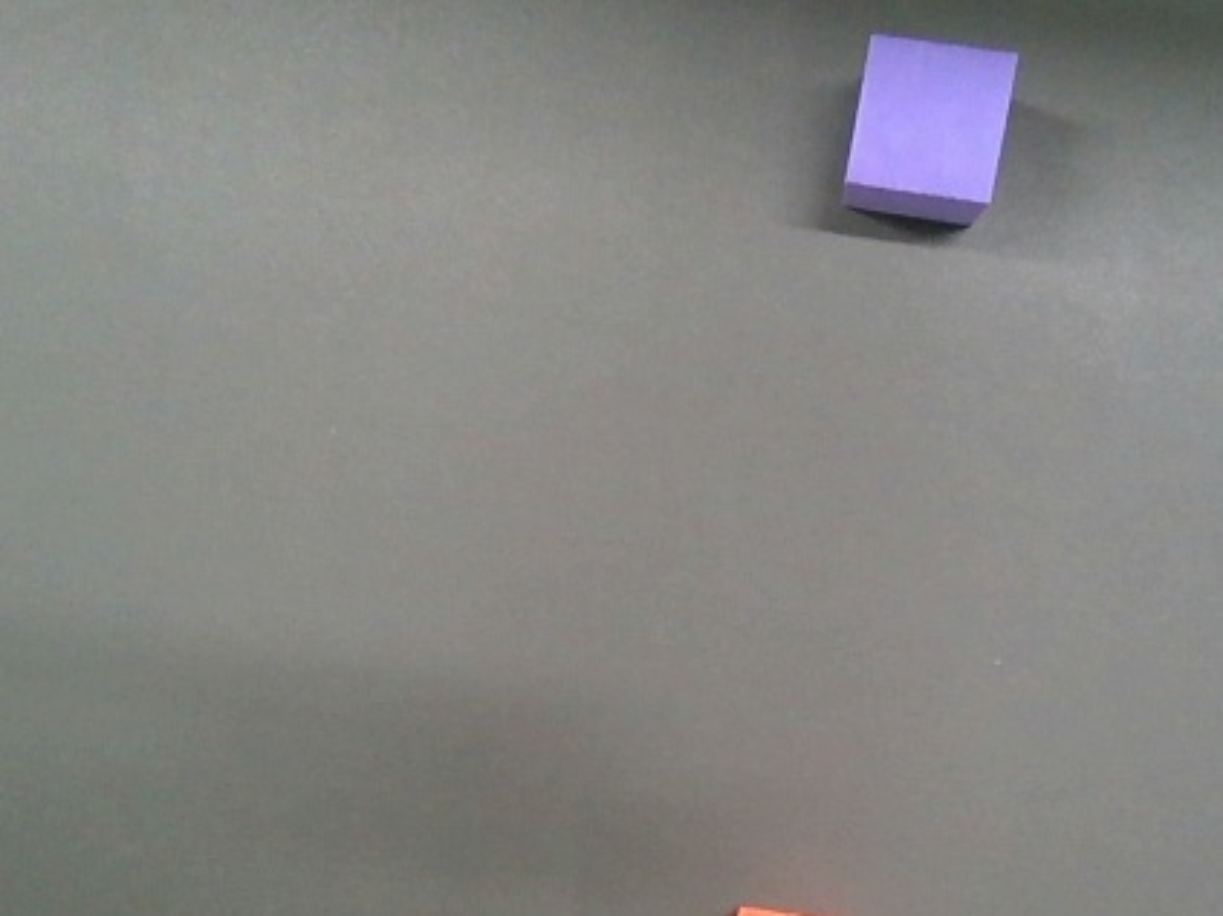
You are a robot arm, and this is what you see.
distance camera the violet cube
[a] 45.6cm [b] 25.1cm
a
narrower than 10cm, the violet cube?
[a] Yes [b] No
a
